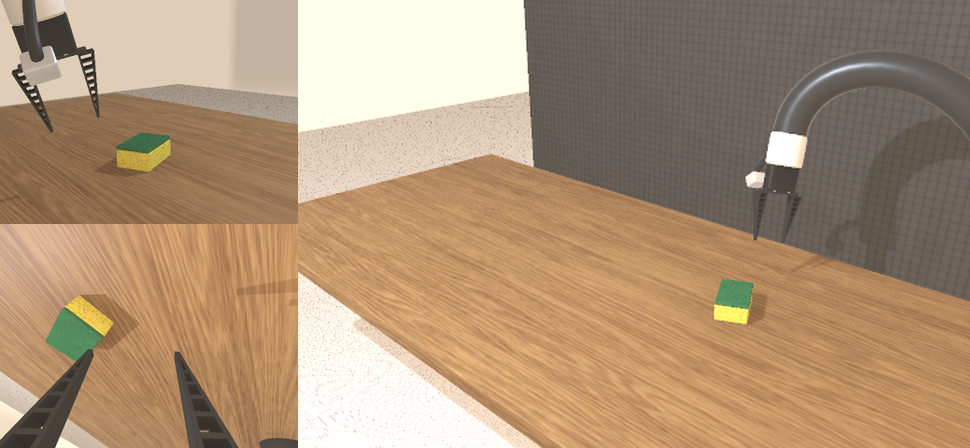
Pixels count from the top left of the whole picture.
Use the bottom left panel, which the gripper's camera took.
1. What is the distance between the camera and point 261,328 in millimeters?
180 millimeters
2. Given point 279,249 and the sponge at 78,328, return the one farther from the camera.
the sponge at 78,328
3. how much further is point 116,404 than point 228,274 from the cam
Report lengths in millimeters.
274 millimeters
